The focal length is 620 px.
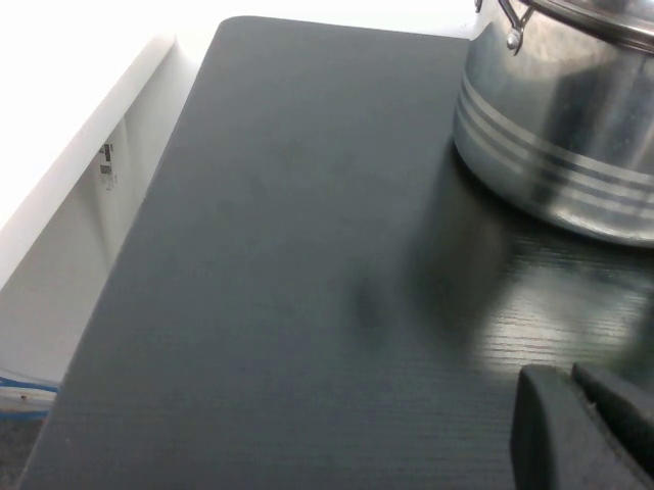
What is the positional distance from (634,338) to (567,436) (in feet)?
0.834

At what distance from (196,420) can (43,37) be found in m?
0.481

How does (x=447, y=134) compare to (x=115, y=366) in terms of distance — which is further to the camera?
(x=447, y=134)

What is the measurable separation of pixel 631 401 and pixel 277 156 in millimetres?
334

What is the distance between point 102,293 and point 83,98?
261 millimetres

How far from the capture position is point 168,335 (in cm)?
28.4

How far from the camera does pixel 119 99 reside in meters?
0.529

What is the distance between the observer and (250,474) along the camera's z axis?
23.5cm

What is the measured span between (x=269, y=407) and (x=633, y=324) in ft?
0.625

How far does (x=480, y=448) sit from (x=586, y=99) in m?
0.185

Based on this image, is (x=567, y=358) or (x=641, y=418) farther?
(x=567, y=358)

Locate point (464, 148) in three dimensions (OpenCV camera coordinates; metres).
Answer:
(0.094, -0.070, 0.413)

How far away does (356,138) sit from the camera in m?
0.435

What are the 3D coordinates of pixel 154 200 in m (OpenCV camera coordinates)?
(-0.099, -0.031, 0.362)

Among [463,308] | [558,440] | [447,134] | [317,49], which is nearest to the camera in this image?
[558,440]

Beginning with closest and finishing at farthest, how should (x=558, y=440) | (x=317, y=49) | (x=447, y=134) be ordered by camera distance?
(x=558, y=440) < (x=447, y=134) < (x=317, y=49)

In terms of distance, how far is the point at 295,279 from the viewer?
0.319m

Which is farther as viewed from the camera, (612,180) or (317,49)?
(317,49)

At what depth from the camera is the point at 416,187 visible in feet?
1.292

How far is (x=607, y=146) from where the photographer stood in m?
0.324

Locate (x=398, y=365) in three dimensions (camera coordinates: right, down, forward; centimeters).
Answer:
(3.4, 5.1, 28.1)

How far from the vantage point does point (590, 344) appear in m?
0.302

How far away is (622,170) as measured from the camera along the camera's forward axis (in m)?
0.329
